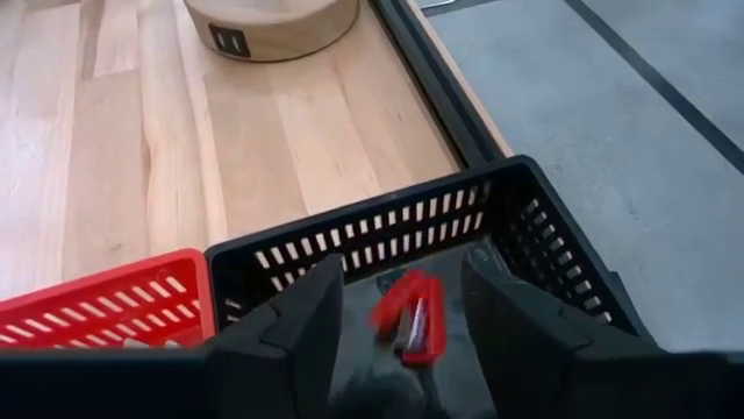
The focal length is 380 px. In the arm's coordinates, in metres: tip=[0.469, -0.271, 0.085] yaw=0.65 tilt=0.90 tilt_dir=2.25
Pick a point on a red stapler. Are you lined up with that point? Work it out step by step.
Red stapler: pixel (409, 317)
Spot straight below the gripper: (397, 339)
Offset right in the picture ≈ 0.007 m
Offset up in the picture ≈ 0.011 m
Picture right, in the arm's axes = (cos(yaw), sin(yaw)) = (cos(0.65), sin(0.65)) = (0.796, 0.605)
Picture up, in the arm's axes = (-sin(yaw), cos(yaw)) = (-0.605, 0.796)
Move = offset right * picture right + offset up * picture up = 0.007 * (0.796, 0.605) + 0.011 * (-0.605, 0.796) = (-0.001, 0.013) m
Target = tip + move = (0.469, -0.271) + (-0.001, 0.013) = (0.468, -0.258) m
Length of the move = sqrt((-0.001)^2 + 0.013^2) = 0.013 m
Lined up (within 0.02 m)? 0.013 < 0.02, so yes
